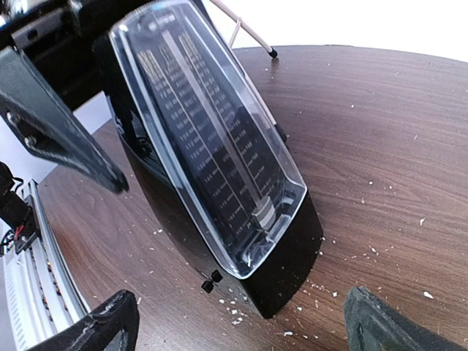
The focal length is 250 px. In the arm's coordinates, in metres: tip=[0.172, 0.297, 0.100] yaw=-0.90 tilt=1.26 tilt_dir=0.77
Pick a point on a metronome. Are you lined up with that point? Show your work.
Metronome: at (216, 172)
Where the gripper would land if lowered straight down: (279, 339)
Error right in the picture ≈ -0.005 m
Error up in the picture ≈ 0.063 m
Picture right, in the arm's axes = (cos(yaw), sin(yaw)) = (cos(-0.90), sin(-0.90)) = (0.622, -0.783)
Picture up, in the arm's axes = (-sin(yaw), cos(yaw)) = (0.783, 0.622)
Move = error right · picture right + error up · picture up = -0.005 · (0.622, -0.783) + 0.063 · (0.783, 0.622) = (0.046, 0.043) m
New position = tip + move = (0.172, 0.297) + (0.046, 0.043) = (0.218, 0.340) m
Length of the move = √(0.046² + 0.043²) = 0.063 m
Lined up (within 0.02 m)? 0.063 ≥ 0.02, so no
